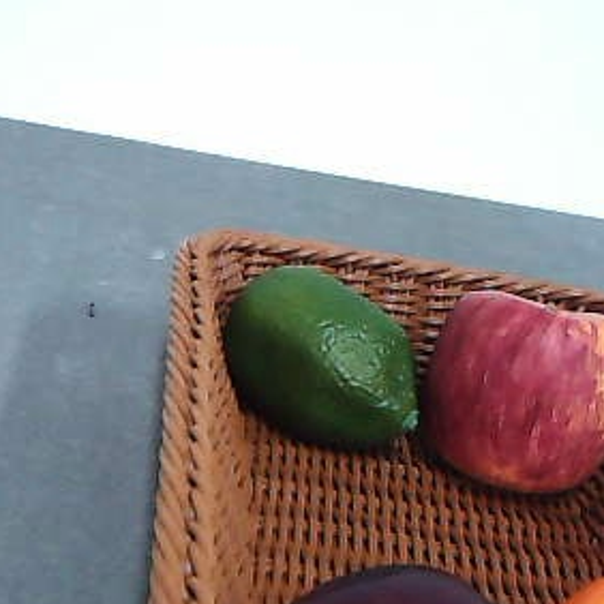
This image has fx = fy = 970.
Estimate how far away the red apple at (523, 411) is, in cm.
33.7
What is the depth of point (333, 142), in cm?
70.6
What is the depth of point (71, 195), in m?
0.59
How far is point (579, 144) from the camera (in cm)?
70.6
